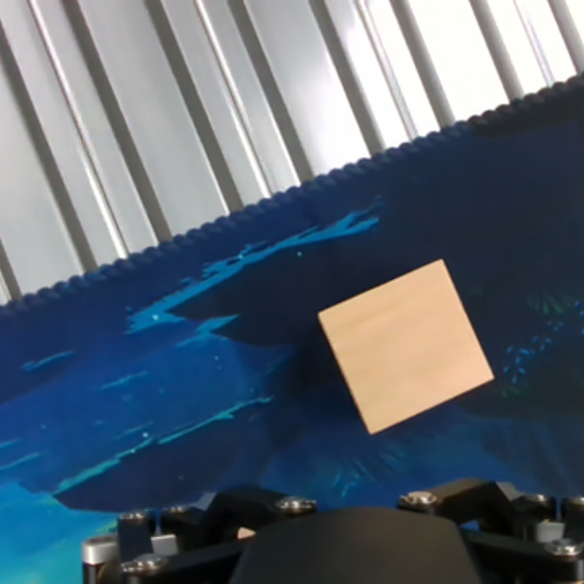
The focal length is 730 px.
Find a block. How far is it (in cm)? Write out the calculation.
Pixel: (399, 333)
Endpoints: (343, 374), (467, 319)
Span in pixels = sqrt((467 - 343)**2 + (374 - 319)**2) = 136 px
True span ~ 6.1 cm
Distance from the camera = focal length * true span / span in pixels = 730 * 6.1 / 136 = 32.7 cm
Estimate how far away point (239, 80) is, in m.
0.39
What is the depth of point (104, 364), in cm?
37.6
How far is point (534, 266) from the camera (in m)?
0.39
